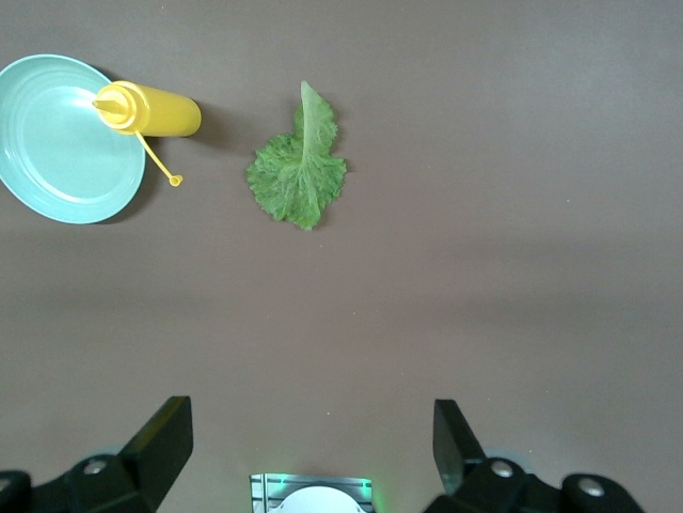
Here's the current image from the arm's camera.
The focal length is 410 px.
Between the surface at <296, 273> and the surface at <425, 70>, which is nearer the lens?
the surface at <425, 70>
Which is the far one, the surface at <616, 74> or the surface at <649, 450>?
the surface at <649, 450>
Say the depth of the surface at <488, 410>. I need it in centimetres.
61.7 centimetres
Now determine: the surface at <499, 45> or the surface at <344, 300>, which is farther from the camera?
the surface at <344, 300>
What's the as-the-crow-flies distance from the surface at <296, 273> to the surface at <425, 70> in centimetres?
30.2 centimetres
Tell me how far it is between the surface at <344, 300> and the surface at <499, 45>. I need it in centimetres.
36.9 centimetres
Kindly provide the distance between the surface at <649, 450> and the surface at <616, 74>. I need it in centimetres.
55.1 centimetres
